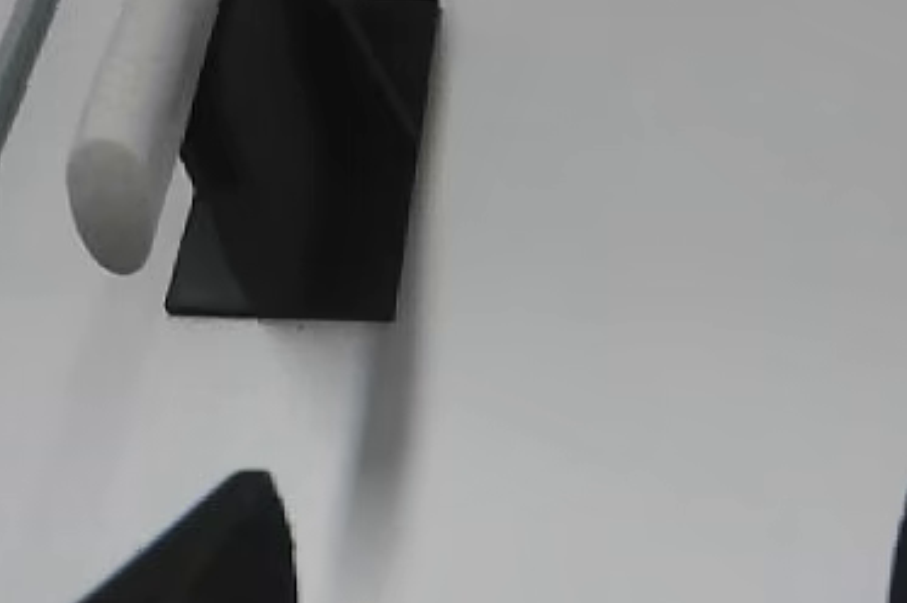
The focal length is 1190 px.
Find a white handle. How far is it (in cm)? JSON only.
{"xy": [159, 44], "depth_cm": 29.3}
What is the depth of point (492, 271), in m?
0.436
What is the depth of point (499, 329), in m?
0.423
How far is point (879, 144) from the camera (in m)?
0.472
